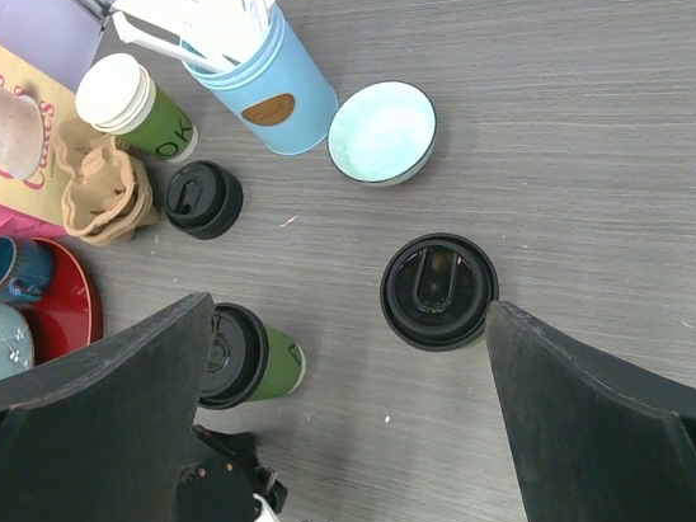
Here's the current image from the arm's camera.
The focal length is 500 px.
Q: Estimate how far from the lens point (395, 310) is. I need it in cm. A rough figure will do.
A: 37 cm
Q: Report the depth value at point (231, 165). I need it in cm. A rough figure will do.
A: 62 cm
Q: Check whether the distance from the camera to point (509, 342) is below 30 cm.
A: yep
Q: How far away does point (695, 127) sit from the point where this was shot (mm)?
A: 436 mm
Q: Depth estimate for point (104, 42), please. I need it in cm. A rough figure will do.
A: 80 cm
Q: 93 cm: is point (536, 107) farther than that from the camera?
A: nope
